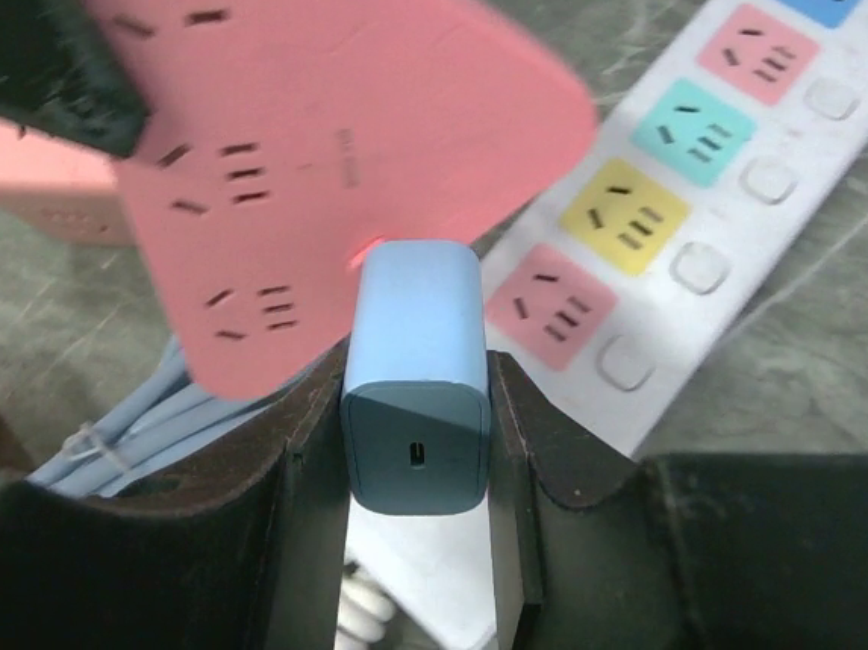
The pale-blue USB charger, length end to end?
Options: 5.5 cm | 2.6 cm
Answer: 5.5 cm
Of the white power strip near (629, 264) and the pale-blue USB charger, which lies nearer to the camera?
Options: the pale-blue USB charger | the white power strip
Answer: the pale-blue USB charger
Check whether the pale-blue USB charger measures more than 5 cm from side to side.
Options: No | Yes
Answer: No
